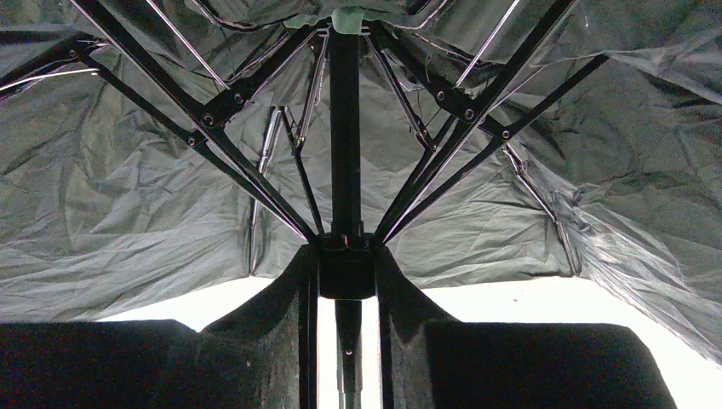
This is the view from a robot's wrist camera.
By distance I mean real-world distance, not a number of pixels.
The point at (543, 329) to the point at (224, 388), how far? 2.8 centimeters
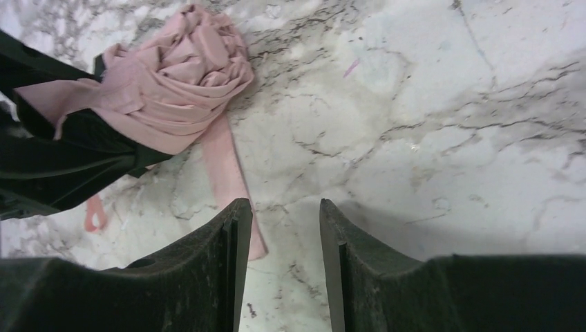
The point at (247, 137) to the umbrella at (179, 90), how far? 5.1 centimeters
